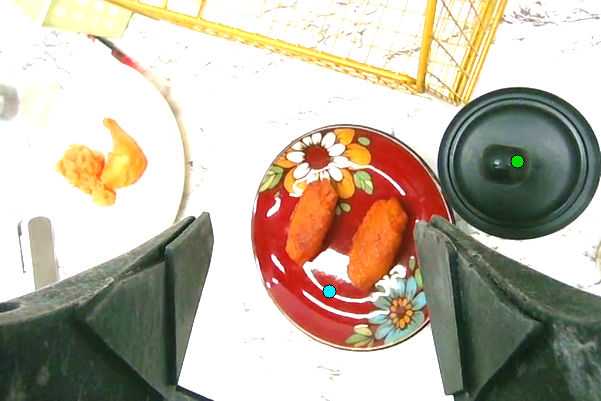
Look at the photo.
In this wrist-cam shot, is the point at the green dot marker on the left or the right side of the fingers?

I'm going with right.

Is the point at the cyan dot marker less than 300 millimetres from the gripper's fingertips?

yes

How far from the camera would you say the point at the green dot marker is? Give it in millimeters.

Approximately 138 millimetres.

